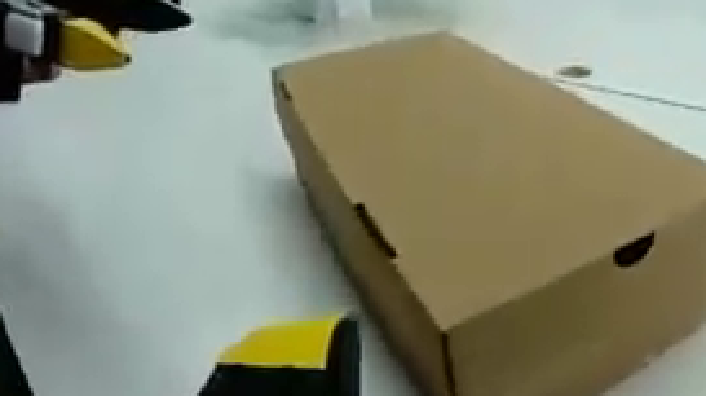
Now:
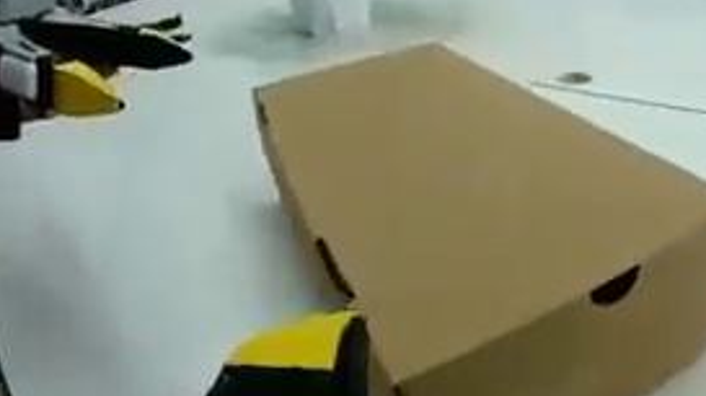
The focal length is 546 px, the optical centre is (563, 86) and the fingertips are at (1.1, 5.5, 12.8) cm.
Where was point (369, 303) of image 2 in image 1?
[408, 260]
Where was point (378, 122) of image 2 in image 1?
[400, 102]
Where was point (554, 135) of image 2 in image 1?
[564, 121]
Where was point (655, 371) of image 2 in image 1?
[658, 340]
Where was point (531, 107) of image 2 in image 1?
[541, 94]
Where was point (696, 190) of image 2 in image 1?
[701, 171]
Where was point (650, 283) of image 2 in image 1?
[659, 253]
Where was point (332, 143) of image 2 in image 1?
[356, 119]
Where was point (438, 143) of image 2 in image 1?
[459, 122]
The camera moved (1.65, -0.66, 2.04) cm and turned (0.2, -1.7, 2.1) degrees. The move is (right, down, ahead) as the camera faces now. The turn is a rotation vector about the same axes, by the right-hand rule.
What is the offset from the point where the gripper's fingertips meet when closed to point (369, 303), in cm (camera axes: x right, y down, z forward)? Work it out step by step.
Match in image 1: (408, 260)
Lens distortion: too large to triangulate
Depth ≈ 16.0 cm
Right of the camera ≈ -6.3 cm
Down from the camera ≈ 7.1 cm
Offset = (right, down, depth) - fingertips = (-6.3, 7.1, 16.0) - (1.1, 5.5, 12.8) = (-7.4, 1.6, 3.2) cm
Between the fingers? no
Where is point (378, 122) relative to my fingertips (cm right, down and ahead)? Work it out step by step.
Match in image 1: (400, 102)
Lens distortion: small
With the camera's turn undone = (400, 102) rotated by (-0.2, 1.7, -2.1) degrees = (418, 109)
Parallax in x = 418 - 378 = 40 px
Pixels from centre = 418 - 563 = -145 px
Depth = (focal length · move right - pixels from centre · move ahead) / parallax = (546 · 1.65 - (-145) · 2.04) / 40 = (900.9 - (-295.8)) / 40 = 1196.7 / 40 = 29.9 cm
Right of the camera ≈ -10.6 cm
Down from the camera ≈ 2.1 cm
Offset = (right, down, depth) - fingertips = (-10.6, 2.1, 29.9) - (1.1, 5.5, 12.8) = (-11.7, -3.4, 17.1) cm
Between the fingers? no
